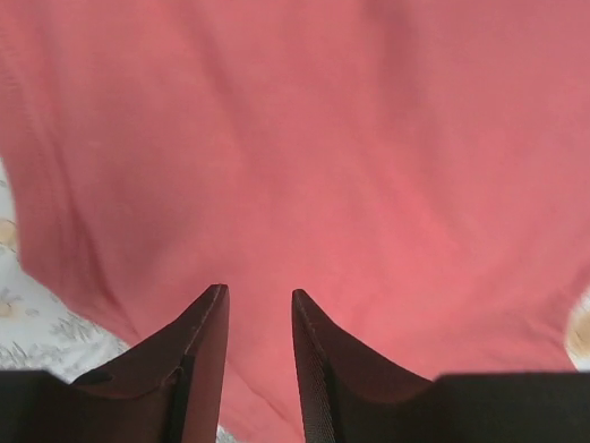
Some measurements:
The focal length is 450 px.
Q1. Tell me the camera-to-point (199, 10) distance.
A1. around 19.7 cm

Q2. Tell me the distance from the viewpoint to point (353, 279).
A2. around 25.6 cm

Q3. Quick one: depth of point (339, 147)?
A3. around 23.1 cm

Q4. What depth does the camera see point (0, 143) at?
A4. around 19.2 cm

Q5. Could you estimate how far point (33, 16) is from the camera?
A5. around 18.2 cm

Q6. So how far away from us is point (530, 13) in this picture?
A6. around 23.3 cm

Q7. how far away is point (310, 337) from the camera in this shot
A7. around 9.8 cm

